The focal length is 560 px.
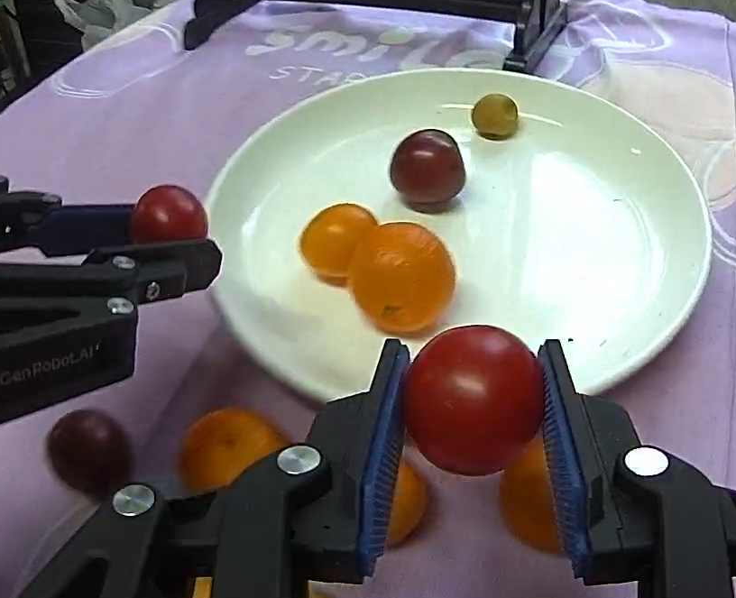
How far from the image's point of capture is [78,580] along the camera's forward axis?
6.0cm

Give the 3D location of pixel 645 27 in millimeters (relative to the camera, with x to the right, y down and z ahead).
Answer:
(243, -241, 408)

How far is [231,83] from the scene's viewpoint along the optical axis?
42.4 cm

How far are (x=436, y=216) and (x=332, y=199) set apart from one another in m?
0.06

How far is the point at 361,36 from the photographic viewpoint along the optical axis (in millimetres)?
456

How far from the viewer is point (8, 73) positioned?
1556 millimetres

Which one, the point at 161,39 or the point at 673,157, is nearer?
the point at 673,157

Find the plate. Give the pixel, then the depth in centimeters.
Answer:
(607, 234), 26.9 centimeters

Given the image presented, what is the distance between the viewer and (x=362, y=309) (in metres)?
0.24

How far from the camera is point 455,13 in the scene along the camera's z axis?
1.392ft

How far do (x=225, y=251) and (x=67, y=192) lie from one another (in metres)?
0.19

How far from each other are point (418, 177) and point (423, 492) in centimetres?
16.0

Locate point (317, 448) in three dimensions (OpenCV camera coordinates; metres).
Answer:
(-0.008, 0.024, 0.087)

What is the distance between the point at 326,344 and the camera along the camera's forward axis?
24.9 centimetres

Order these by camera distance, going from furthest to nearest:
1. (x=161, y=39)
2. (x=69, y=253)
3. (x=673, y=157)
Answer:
1. (x=161, y=39)
2. (x=673, y=157)
3. (x=69, y=253)

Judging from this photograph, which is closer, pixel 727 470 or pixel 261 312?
pixel 727 470

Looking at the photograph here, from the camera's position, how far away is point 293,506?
0.08m

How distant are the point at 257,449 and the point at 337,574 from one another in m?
0.13
